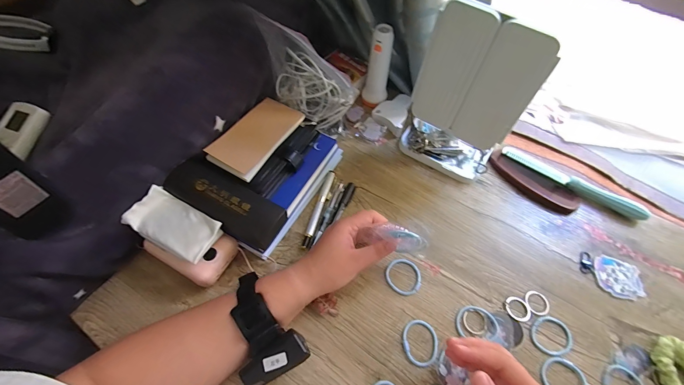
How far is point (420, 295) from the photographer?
0.424 meters

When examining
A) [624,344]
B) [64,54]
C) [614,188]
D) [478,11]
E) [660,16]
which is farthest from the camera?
[660,16]

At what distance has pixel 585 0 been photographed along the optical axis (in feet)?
3.028

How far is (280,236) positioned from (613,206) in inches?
20.03

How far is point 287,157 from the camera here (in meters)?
0.459

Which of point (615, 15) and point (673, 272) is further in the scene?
point (615, 15)

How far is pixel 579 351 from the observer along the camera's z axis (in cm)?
39.2

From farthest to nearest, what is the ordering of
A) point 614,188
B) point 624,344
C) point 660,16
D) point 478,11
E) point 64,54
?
point 660,16 > point 614,188 > point 64,54 > point 624,344 > point 478,11

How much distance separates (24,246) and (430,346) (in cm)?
44.3

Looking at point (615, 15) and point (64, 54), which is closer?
point (64, 54)

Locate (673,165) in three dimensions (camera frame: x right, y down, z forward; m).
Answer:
(0.816, -0.066, 0.790)

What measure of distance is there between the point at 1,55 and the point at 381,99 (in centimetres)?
55.5

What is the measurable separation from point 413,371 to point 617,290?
0.304 m

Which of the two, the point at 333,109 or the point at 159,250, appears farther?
the point at 333,109

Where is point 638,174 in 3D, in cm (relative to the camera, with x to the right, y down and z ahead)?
(70.5, -4.2, 76.3)

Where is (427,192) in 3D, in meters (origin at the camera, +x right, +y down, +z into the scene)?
(0.137, 0.000, 0.510)

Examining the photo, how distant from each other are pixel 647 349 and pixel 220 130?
61.7cm

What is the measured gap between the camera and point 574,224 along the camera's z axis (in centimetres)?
48.7

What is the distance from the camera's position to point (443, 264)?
447 millimetres

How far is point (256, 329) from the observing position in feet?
1.125

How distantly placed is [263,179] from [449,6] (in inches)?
12.30

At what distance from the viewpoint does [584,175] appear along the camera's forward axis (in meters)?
0.728

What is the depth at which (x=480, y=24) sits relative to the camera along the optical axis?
0.360 metres
